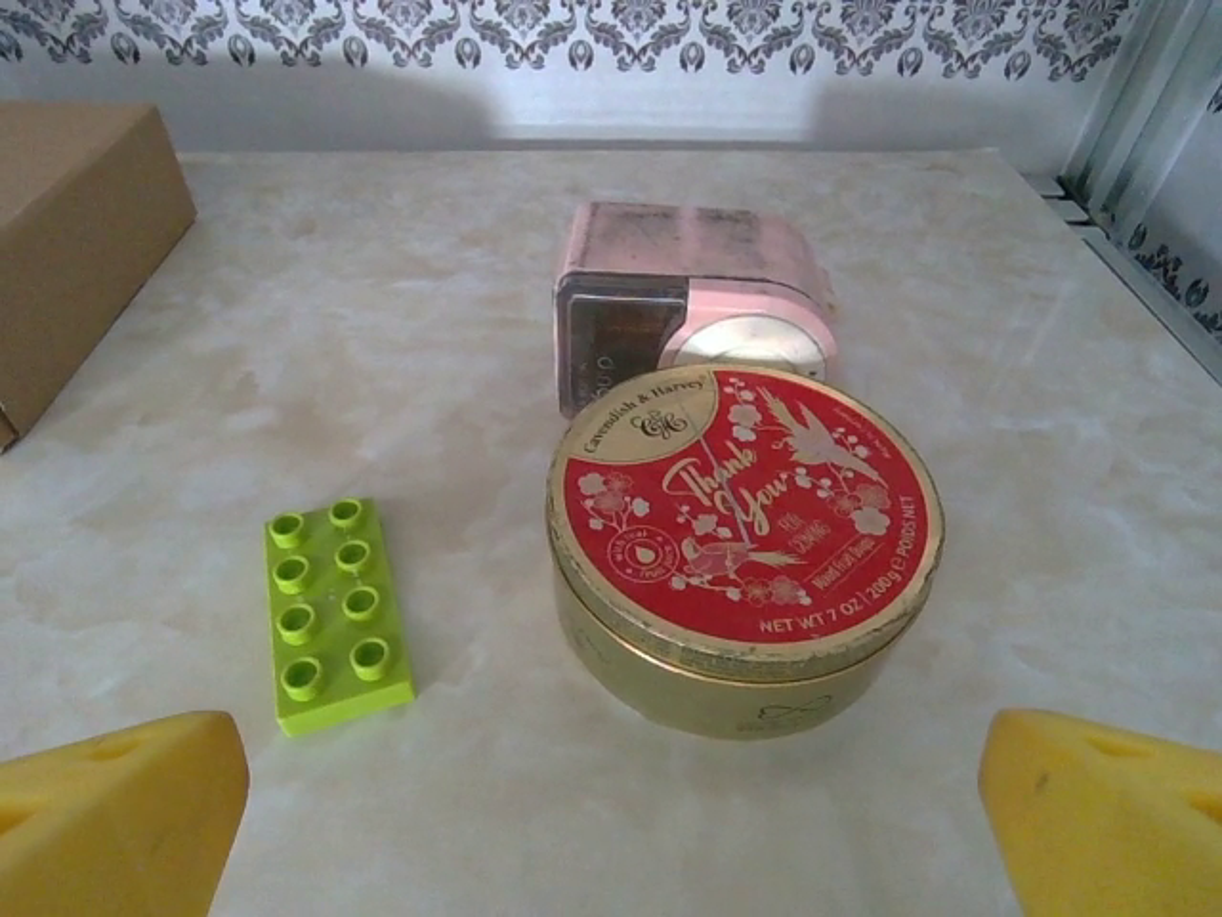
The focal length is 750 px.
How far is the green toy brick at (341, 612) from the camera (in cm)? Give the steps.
Physical span ≈ 3.1 cm
Opposite edges: (270, 627), (396, 602)
Span in the image = √((396 - 270)² + (627 - 602)²) = 128 px
Distance = focal length · physical span / span in the image = 750 · 3.1 / 128 = 18.2 cm
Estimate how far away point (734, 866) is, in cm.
16.3
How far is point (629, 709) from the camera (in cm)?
18.8
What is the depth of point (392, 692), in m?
0.182
